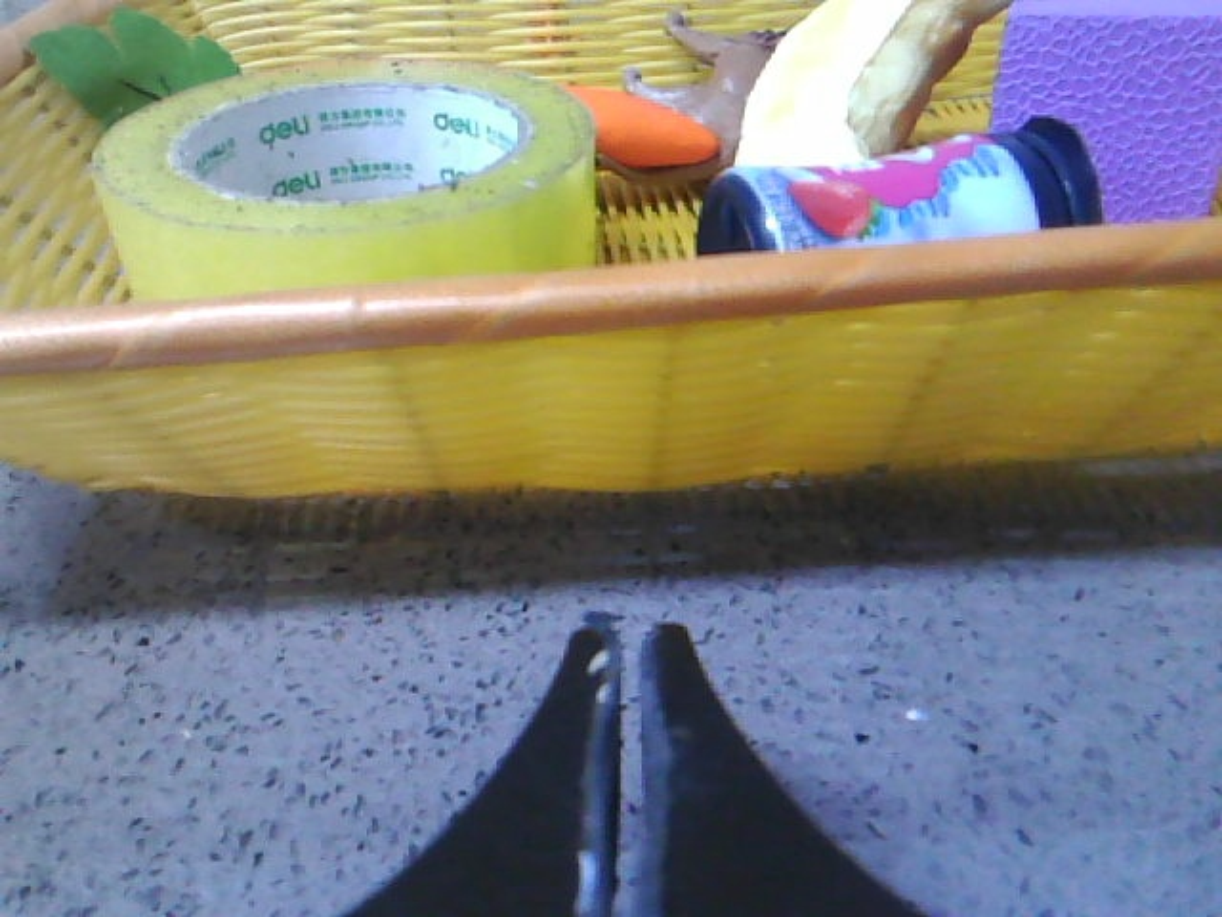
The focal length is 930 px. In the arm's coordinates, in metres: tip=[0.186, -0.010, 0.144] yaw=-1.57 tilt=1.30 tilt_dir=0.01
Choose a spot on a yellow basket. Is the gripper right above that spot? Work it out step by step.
Yellow basket: pixel (571, 402)
Spot straight below the gripper: (635, 856)
Offset right in the image ≈ -0.007 m
Offset up in the image ≈ 0.051 m
Image right, in the arm's axes = (cos(yaw), sin(yaw)) = (cos(-1.57), sin(-1.57)) = (0.001, -1.000)
Image up, in the arm's axes = (-sin(yaw), cos(yaw)) = (1.000, 0.001)
Move = offset right × image right + offset up × image up = -0.007 × (0.001, -1.000) + 0.051 × (1.000, 0.001) = (0.051, 0.007) m
Target = tip + move = (0.186, -0.010) + (0.051, 0.007) = (0.237, -0.003) m
Length of the move = √(0.051² + 0.007²) = 0.051 m
Lined up (within 0.02 m)? 0.051 ≥ 0.02, so no
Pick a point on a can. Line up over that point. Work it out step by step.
Can: pixel (898, 180)
Spot straight below the gripper: (635, 856)
Offset right in the image ≈ 0.062 m
Offset up in the image ≈ 0.117 m
Image right, in the arm's axes = (cos(yaw), sin(yaw)) = (cos(-1.57), sin(-1.57)) = (0.001, -1.000)
Image up, in the arm's axes = (-sin(yaw), cos(yaw)) = (1.000, 0.001)
Move = offset right × image right + offset up × image up = 0.062 × (0.001, -1.000) + 0.117 × (1.000, 0.001) = (0.117, -0.062) m
Target = tip + move = (0.186, -0.010) + (0.117, -0.062) = (0.303, -0.072) m
Length of the move = √(0.117² + (-0.062)²) = 0.132 m
Lined up to begin with (within 0.02 m)? 0.132 ≥ 0.02, so no
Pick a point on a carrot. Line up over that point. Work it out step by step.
Carrot: pixel (642, 130)
Spot straight below the gripper: (635, 856)
Offset right in the image ≈ 0.011 m
Offset up in the image ≈ 0.223 m
Image right, in the arm's axes = (cos(yaw), sin(yaw)) = (cos(-1.57), sin(-1.57)) = (0.001, -1.000)
Image up, in the arm's axes = (-sin(yaw), cos(yaw)) = (1.000, 0.001)
Move = offset right × image right + offset up × image up = 0.011 × (0.001, -1.000) + 0.223 × (1.000, 0.001) = (0.223, -0.011) m
Target = tip + move = (0.186, -0.010) + (0.223, -0.011) = (0.409, -0.021) m
Length of the move = √(0.223² + (-0.011)²) = 0.223 m
Lined up to begin with (within 0.02 m)? 0.223 ≥ 0.02, so no
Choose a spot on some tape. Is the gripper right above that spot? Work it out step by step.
Tape: pixel (342, 172)
Spot straight below the gripper: (635, 856)
Offset right in the image ≈ -0.074 m
Offset up in the image ≈ 0.180 m
Image right, in the arm's axes = (cos(yaw), sin(yaw)) = (cos(-1.57), sin(-1.57)) = (0.001, -1.000)
Image up, in the arm's axes = (-sin(yaw), cos(yaw)) = (1.000, 0.001)
Move = offset right × image right + offset up × image up = -0.074 × (0.001, -1.000) + 0.180 × (1.000, 0.001) = (0.180, 0.074) m
Target = tip + move = (0.186, -0.010) + (0.180, 0.074) = (0.366, 0.064) m
Length of the move = √(0.180² + 0.074²) = 0.195 m
Lined up (within 0.02 m)? 0.195 ≥ 0.02, so no
